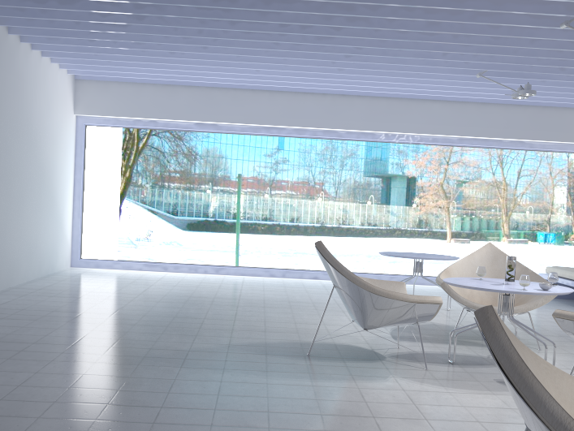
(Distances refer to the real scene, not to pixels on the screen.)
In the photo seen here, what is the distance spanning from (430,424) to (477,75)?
5.08 meters

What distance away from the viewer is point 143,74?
900cm

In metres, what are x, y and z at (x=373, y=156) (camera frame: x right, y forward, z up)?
(1.34, 11.29, 0.92)

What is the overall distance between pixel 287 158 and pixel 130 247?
2.81 metres

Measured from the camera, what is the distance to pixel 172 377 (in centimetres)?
392

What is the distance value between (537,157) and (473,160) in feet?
3.28

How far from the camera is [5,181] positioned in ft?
22.8

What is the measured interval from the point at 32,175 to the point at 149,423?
5.31m

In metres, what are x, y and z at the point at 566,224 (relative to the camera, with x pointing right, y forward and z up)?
(4.40, 11.42, -0.14)

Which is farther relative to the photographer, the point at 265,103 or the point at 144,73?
the point at 265,103

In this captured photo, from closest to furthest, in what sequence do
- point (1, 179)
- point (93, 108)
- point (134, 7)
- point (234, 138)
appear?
point (134, 7) → point (1, 179) → point (93, 108) → point (234, 138)

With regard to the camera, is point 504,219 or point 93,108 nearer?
point 93,108

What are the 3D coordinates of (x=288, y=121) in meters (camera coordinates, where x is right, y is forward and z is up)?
(0.02, 9.46, 1.23)

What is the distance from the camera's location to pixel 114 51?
7600 millimetres

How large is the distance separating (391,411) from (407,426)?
241 mm

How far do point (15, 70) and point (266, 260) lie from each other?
523cm

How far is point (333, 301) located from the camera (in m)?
7.48

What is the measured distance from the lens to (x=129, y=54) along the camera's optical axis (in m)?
7.61

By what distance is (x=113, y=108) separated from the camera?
9.38m

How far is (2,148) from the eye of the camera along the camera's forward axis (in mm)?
6824

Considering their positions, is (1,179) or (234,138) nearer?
(1,179)

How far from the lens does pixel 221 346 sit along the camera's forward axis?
4.84 m

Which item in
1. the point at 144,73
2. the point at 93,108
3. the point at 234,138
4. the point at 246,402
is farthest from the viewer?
the point at 234,138
